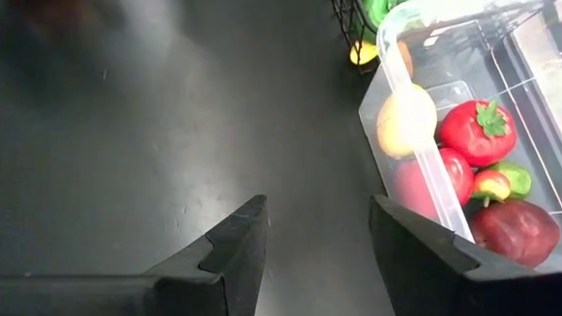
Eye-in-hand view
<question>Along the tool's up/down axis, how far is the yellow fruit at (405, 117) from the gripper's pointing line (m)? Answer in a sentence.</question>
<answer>Relative to where the jaws point in the wrist view, the yellow fruit at (405, 117) is 0.007 metres up.</answer>
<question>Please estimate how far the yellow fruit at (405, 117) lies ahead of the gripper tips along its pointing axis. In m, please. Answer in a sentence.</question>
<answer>Along the gripper's pointing direction, the yellow fruit at (405, 117) lies ahead of the fingertips by 0.111 metres.</answer>
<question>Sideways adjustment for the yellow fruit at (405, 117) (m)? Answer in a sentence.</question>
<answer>The sideways correction needed to align the end effector with the yellow fruit at (405, 117) is 0.062 metres right.</answer>
